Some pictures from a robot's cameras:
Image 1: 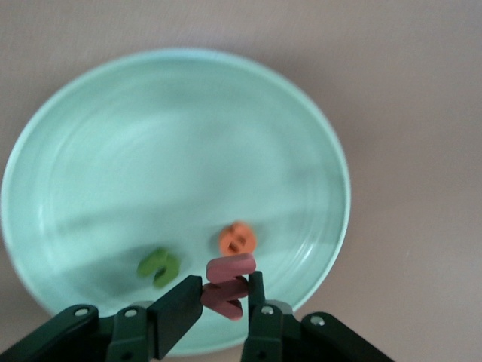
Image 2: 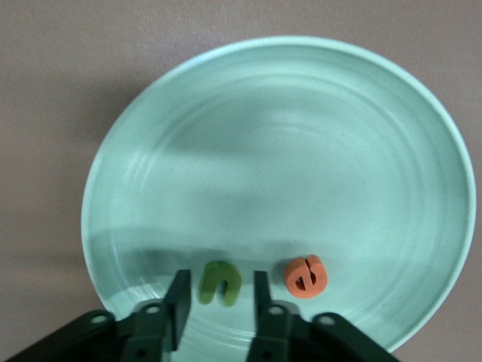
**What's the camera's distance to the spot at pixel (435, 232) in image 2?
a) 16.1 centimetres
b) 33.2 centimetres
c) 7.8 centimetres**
a

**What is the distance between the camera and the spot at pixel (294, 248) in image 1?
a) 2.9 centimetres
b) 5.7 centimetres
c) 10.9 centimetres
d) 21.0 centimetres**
d

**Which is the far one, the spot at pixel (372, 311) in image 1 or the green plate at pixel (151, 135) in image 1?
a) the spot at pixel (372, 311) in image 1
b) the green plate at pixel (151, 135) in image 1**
a

